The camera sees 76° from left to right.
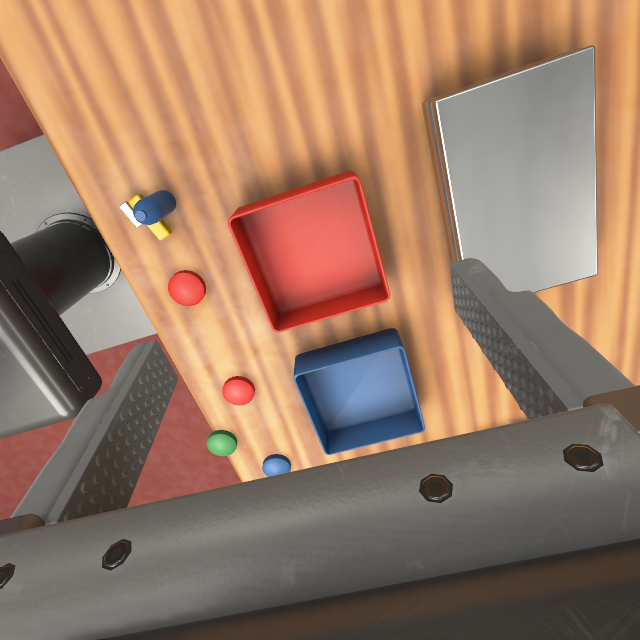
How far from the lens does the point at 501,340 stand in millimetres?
109

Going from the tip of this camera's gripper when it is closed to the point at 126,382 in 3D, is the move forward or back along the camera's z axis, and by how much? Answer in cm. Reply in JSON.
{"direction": "back", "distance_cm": 2.1}

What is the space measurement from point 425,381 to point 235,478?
139.2 cm

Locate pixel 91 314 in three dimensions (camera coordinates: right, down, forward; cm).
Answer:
(-58.3, -1.4, 104.2)

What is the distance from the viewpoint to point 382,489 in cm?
6.1

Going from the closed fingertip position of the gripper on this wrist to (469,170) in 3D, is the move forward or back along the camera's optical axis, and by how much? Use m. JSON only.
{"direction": "forward", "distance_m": 0.237}

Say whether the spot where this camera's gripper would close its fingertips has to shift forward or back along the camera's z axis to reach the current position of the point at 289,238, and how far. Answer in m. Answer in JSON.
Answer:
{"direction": "forward", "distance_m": 0.314}

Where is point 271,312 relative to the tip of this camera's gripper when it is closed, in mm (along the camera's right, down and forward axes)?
(-51, -10, 322)

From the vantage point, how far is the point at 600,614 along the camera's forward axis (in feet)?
0.137

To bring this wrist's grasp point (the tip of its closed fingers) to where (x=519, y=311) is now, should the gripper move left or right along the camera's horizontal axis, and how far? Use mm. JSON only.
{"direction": "right", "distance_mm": 59}

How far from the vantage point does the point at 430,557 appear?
0.051 m

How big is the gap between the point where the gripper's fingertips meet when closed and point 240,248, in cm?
29.2

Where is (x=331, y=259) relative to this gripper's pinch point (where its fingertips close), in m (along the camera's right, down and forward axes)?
(0.019, -0.073, 0.326)

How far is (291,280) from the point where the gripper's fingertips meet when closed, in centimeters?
34.2

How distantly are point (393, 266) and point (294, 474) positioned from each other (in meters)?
0.440

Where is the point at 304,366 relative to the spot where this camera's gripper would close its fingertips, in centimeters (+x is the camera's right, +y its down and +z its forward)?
(-1.4, 5.6, 35.2)

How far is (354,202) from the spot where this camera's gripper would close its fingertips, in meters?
0.328

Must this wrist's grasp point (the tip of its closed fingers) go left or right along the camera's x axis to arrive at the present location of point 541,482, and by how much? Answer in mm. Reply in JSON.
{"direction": "right", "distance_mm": 36}

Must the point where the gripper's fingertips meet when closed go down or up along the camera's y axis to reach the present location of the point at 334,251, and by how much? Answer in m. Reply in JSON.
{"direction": "up", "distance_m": 0.082}

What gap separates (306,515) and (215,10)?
0.454 meters
